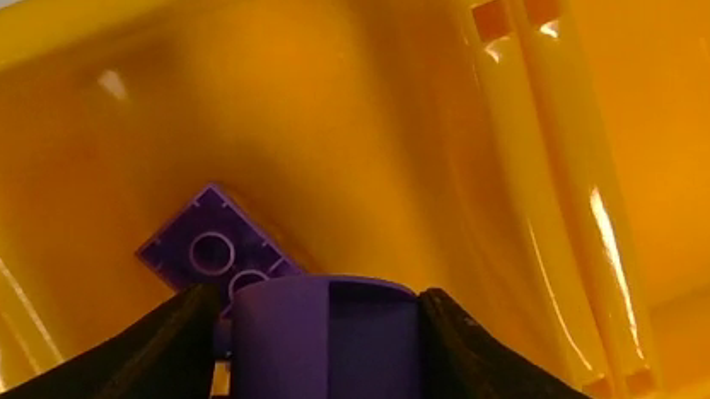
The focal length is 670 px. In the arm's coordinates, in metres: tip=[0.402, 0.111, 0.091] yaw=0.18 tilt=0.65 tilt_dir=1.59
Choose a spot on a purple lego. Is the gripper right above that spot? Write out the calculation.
Purple lego: pixel (209, 244)
Where the gripper would land: (311, 301)
Error right in the image ≈ -0.025 m
Error up in the image ≈ 0.001 m
Image right, in the arm's axes = (cos(yaw), sin(yaw)) = (cos(0.18), sin(0.18)) = (0.984, 0.179)
Image up, in the arm's axes = (-sin(yaw), cos(yaw)) = (-0.179, 0.984)
Move = error right × image right + error up × image up = -0.025 × (0.984, 0.179) + 0.001 × (-0.179, 0.984) = (-0.025, -0.003) m
Target = tip + move = (0.402, 0.111) + (-0.025, -0.003) = (0.377, 0.108) m
Distance to move = √((-0.025)² + (-0.003)²) = 0.025 m
Lined up (within 0.02 m)? 0.025 ≥ 0.02, so no
